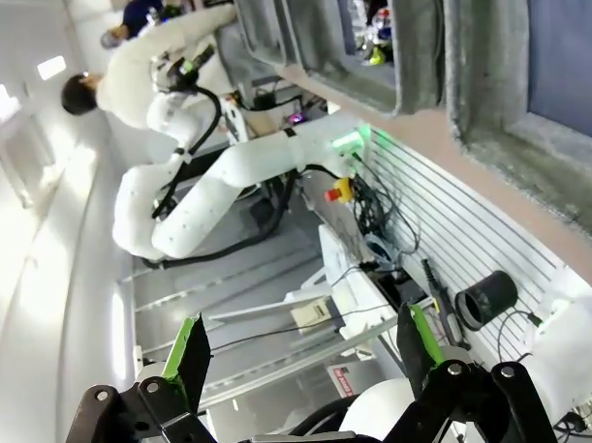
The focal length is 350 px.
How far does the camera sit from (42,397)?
145.0 centimetres

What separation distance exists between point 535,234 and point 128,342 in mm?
3369

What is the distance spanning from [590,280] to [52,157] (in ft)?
11.813

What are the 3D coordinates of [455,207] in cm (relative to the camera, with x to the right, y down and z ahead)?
(32.4, -2.9, 66.7)

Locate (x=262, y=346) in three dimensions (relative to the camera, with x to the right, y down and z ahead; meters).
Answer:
(-0.331, 1.228, 3.306)

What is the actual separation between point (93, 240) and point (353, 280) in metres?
2.938

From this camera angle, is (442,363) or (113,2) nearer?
(442,363)

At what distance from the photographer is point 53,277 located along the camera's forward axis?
7.087 feet

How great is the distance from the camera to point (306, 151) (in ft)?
3.032

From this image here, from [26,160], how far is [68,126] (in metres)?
1.243

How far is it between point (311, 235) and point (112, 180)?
2.758m

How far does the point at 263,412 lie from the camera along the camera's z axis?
2557 mm

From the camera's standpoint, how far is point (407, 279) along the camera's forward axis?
1.021 metres

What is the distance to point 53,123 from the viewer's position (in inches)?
114.95

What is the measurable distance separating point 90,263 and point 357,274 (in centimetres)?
272.7

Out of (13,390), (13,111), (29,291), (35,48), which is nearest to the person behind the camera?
(13,390)

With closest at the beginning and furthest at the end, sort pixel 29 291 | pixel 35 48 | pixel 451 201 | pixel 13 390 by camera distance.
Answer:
pixel 451 201
pixel 13 390
pixel 29 291
pixel 35 48

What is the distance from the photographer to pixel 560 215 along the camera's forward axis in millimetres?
192

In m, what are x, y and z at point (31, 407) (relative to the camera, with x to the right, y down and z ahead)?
(-1.432, 1.006, 1.320)

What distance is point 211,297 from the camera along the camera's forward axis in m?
3.649

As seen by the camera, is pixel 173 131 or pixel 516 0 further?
pixel 173 131

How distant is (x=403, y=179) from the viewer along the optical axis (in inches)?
32.62

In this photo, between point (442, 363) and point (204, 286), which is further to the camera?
point (204, 286)
